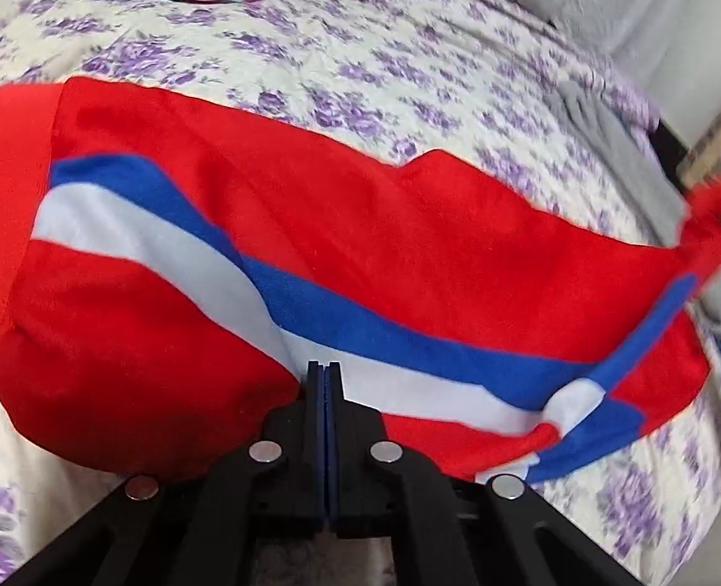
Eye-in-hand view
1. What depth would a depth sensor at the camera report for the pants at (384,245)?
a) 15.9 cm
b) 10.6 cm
a) 15.9 cm
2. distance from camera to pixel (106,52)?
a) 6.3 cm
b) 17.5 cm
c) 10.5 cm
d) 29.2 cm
b) 17.5 cm
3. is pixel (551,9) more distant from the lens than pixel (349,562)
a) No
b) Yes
b) Yes
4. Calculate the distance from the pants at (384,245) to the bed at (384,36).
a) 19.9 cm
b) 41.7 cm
b) 41.7 cm
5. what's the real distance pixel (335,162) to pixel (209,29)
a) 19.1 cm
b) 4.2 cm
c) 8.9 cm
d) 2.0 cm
a) 19.1 cm
